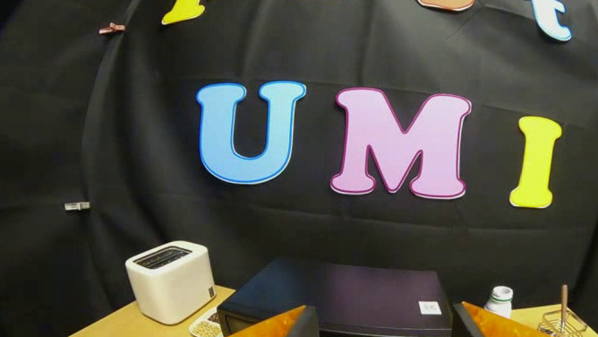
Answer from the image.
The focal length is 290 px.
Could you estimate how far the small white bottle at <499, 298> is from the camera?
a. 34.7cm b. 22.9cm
a. 34.7cm

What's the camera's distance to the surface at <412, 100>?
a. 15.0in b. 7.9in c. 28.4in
c. 28.4in

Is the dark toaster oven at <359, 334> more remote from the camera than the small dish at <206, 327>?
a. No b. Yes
a. No

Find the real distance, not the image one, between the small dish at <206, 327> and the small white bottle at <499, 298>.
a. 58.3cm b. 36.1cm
a. 58.3cm

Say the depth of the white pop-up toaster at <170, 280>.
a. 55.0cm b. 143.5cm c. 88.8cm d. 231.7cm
a. 55.0cm

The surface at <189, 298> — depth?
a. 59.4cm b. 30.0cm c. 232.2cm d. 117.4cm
a. 59.4cm

